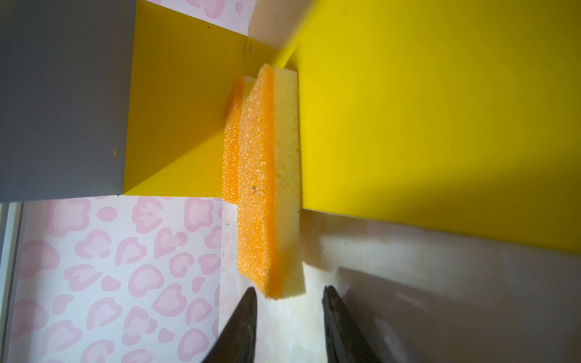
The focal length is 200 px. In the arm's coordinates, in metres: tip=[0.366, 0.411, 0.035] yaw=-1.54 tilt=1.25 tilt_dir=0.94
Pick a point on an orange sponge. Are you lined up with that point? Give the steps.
Orange sponge: pixel (269, 174)
Spot straight below the gripper: (286, 298)
Error right in the picture ≈ -0.004 m
Error up in the picture ≈ 0.054 m
Picture right, in the arm's axes = (cos(yaw), sin(yaw)) = (cos(-1.54), sin(-1.54)) = (0.031, -1.000)
Picture up, in the arm's axes = (-sin(yaw), cos(yaw)) = (1.000, 0.031)
Move = error right * picture right + error up * picture up = -0.004 * (0.031, -1.000) + 0.054 * (1.000, 0.031) = (0.054, 0.006) m
New position = tip + move = (0.366, 0.411) + (0.054, 0.006) = (0.420, 0.417) m
Distance to move = sqrt(0.054^2 + 0.006^2) = 0.054 m
Lined up (within 0.02 m)? 0.054 >= 0.02, so no
